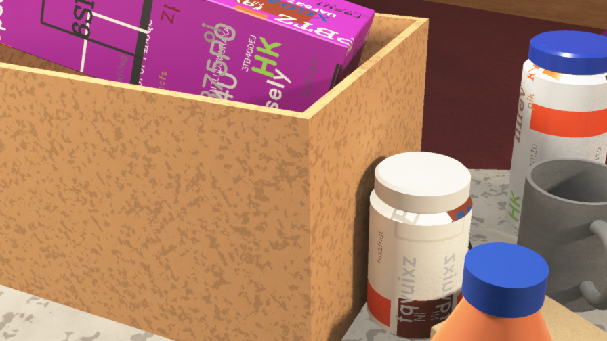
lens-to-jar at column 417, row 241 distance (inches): 17.3
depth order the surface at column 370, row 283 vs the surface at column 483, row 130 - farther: surface at column 483, row 130
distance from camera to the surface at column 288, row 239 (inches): 15.9
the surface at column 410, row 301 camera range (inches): 18.1
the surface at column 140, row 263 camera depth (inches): 18.3
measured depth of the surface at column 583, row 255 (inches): 18.9
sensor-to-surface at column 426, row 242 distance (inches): 17.3
